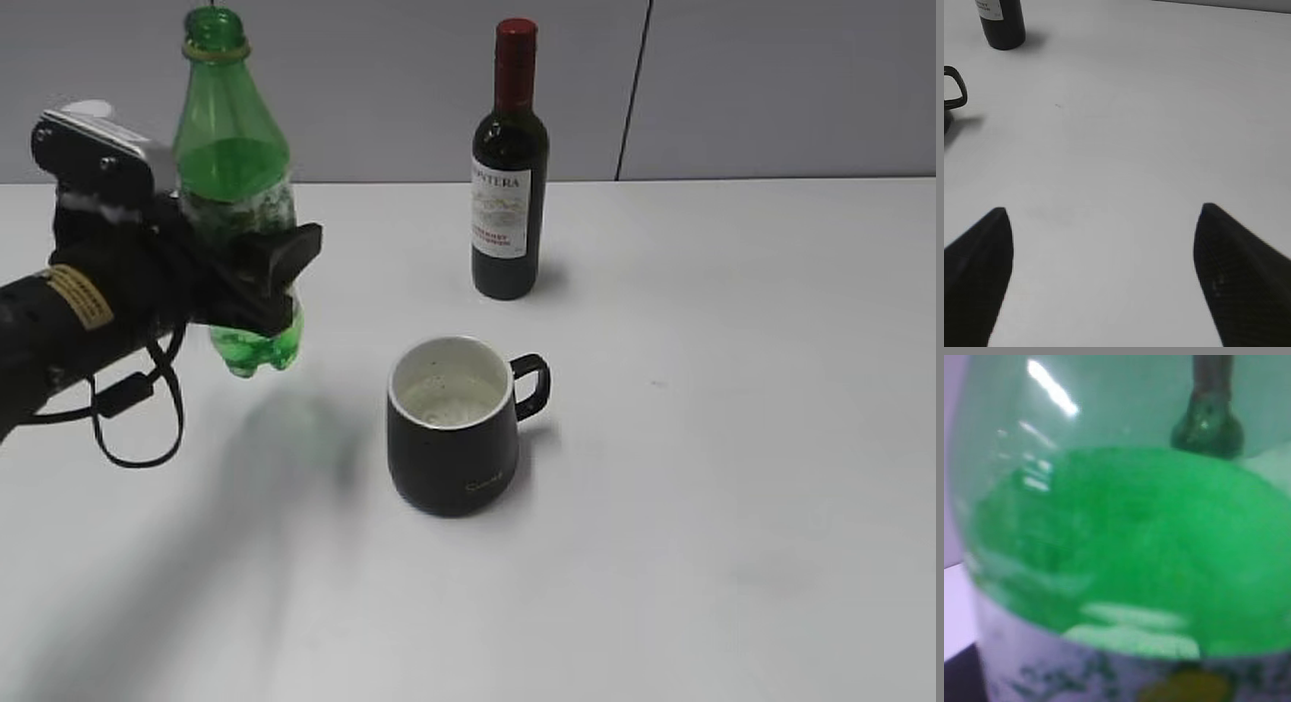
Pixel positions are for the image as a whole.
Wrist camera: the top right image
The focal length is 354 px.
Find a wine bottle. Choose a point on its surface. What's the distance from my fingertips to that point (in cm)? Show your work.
Where the fingertips would meet: pixel (1106, 234), depth ~ 12.1 cm
Wine bottle: pixel (1000, 22), depth ~ 48.9 cm
Ahead = object depth - fingertip depth = 48.9 - 12.1 = 36.8 cm
Right of the fingertips ~ -14.8 cm
Down from the fingertips ~ -21.5 cm
Straight-line distance = sqrt(ahead**2 + right**2 + down**2) = sqrt(36.8**2 + (-14.8)**2 + (-21.5)**2) = 45.1 cm
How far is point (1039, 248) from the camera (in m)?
0.330
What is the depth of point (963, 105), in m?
0.448
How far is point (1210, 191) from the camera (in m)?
0.372
